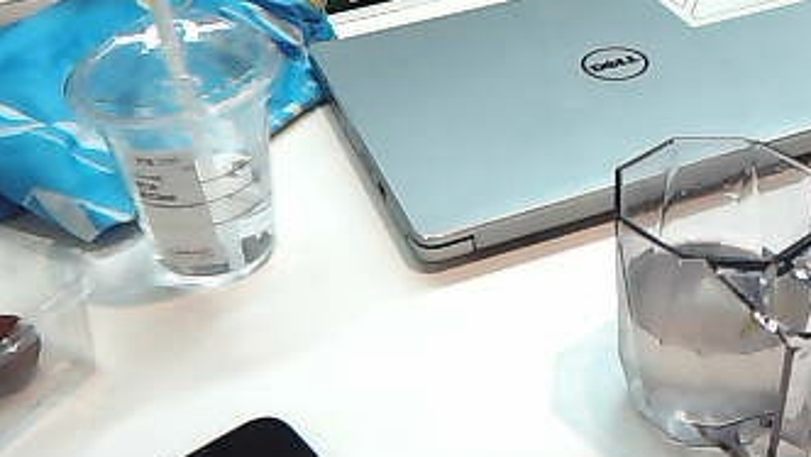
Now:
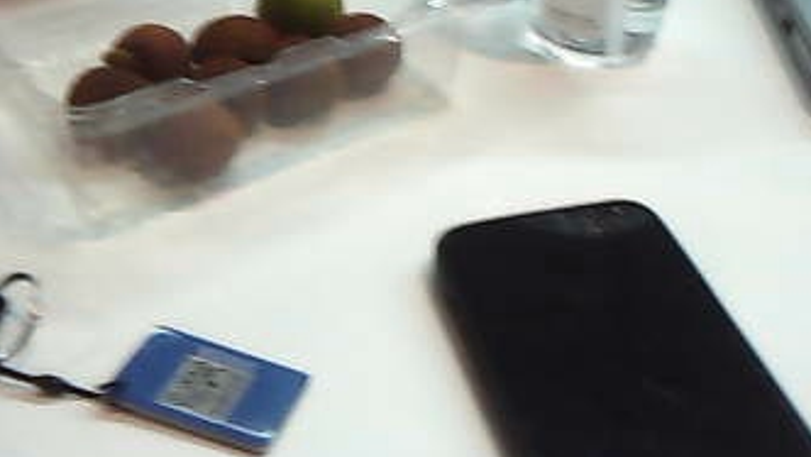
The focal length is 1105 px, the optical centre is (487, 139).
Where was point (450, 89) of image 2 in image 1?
[95, 352]
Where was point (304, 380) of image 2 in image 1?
out of view
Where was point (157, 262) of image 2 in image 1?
out of view
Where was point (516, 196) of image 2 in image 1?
[169, 441]
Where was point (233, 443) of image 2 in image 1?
out of view
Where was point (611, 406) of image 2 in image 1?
out of view
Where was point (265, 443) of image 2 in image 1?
out of view
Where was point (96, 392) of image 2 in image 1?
out of view
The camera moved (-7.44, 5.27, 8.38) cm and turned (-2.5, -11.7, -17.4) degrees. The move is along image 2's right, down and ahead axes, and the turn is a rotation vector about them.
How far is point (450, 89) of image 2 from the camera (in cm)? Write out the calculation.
Same point in image 1: (95, 352)
Lens distortion: small
Corrected for the turn = (95, 352) rotated by (2.5, 11.7, 17.4) degrees = (298, 207)
Shift in x = 298 - 450 = -152 px
Pixels from centre = 298 - 487 = -189 px
Depth = (focal length × move right - pixels from centre × move ahead) / shift = (1105 × (-7.44) - (-189) × 8.38) / (-152) = (-8221.2 - (-1583.82)) / (-152) = -6637.38 / (-152) = 43.7 cm
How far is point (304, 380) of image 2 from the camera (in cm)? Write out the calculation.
Same point in image 1: out of view, so can't triangulate
Estimated depth ≈ 31.5 cm
